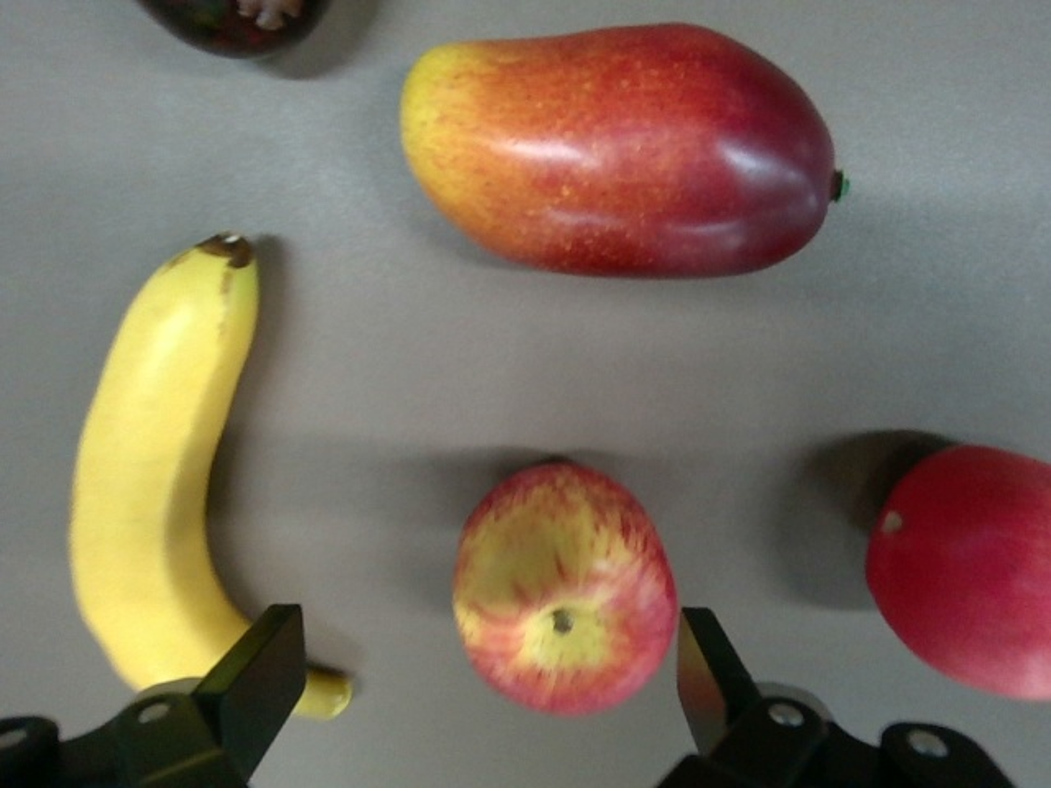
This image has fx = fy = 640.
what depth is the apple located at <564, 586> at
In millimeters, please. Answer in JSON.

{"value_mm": 181}

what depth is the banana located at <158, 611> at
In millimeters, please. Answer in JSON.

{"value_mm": 222}

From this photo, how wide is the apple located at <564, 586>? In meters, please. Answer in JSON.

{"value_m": 0.066}

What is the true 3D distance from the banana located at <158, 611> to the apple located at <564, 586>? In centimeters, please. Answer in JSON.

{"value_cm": 14.7}

